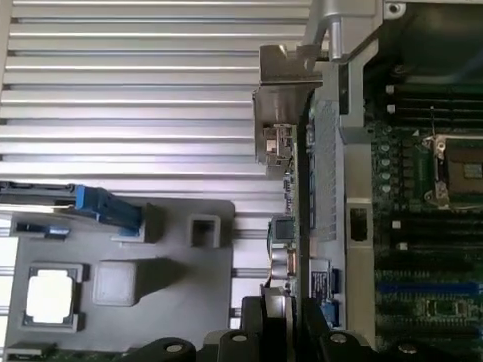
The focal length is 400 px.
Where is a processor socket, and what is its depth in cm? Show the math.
Location: (478, 170)
Opposite edges: (475, 136), (475, 206)
Size in pixels = 206 − 136 = 70 px
Real size ≈ 7.2 cm
Distance = focal length × real size ÷ size in pixels = 400 × 7.2 ÷ 70 = 41.1 cm
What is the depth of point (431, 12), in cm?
27.2
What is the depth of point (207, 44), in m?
0.444
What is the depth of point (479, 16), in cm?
27.7
